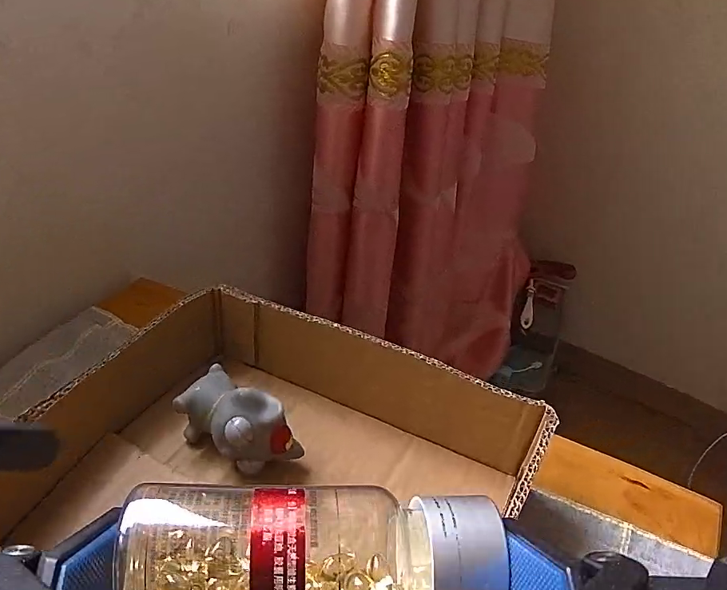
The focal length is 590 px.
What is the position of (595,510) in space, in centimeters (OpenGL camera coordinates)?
(16.0, -14.0, -36.2)

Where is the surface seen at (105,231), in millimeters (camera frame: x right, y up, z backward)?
(-237, 65, -517)

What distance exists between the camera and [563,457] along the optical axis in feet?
1.318

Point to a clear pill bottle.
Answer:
(271, 572)

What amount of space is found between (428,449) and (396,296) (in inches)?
18.80

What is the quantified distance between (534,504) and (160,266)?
1.435 ft

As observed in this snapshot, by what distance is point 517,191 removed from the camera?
40.23 inches

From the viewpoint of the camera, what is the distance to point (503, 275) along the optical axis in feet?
3.621

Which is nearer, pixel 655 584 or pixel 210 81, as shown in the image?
pixel 655 584

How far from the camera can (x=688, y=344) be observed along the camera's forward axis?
4.036 feet

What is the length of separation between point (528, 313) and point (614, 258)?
0.272m

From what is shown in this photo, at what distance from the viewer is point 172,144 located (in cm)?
56.2

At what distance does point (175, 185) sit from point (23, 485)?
1.215 ft

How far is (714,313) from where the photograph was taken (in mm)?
1166

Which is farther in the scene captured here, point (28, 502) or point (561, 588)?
point (28, 502)

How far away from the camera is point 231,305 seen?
41.7cm

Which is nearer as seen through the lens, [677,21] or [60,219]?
[60,219]

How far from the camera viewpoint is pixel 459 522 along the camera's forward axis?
0.112 m
